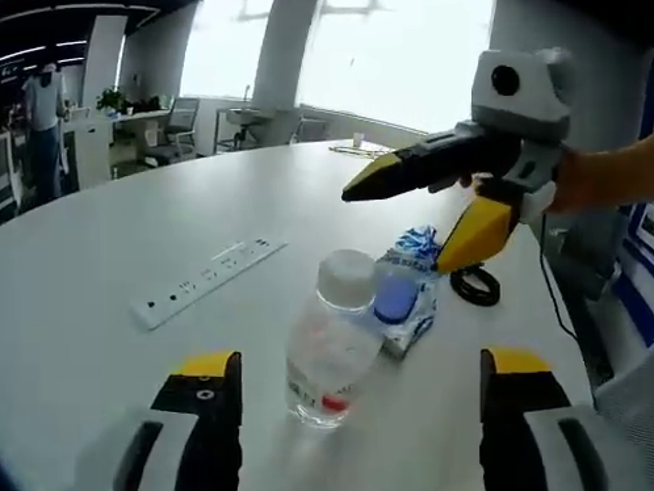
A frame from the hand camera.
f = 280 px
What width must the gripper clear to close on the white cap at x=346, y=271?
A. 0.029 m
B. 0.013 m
A

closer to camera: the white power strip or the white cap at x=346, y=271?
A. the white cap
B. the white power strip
A

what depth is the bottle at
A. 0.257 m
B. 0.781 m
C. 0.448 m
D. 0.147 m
D

